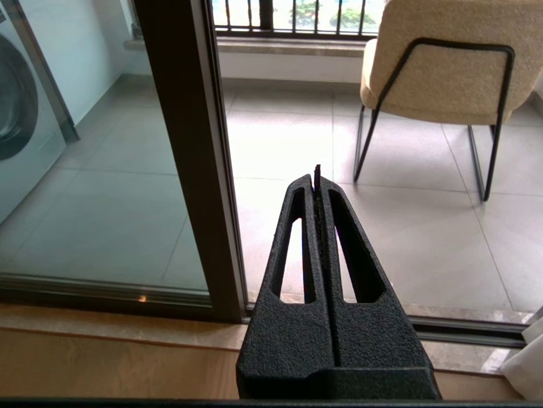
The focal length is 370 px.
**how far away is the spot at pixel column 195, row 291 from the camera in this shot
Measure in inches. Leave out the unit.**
44.3

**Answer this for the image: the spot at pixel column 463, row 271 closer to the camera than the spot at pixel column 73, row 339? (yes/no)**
No

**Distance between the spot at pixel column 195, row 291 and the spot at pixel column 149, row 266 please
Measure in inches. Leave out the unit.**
6.3

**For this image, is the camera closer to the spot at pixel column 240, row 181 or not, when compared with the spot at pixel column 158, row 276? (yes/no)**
No

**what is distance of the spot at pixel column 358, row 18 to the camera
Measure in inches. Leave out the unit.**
83.9

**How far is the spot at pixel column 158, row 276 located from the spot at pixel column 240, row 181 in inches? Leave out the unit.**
29.0

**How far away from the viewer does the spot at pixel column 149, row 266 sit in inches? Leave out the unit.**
41.7

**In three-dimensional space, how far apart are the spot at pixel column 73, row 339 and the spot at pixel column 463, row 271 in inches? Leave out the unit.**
52.8

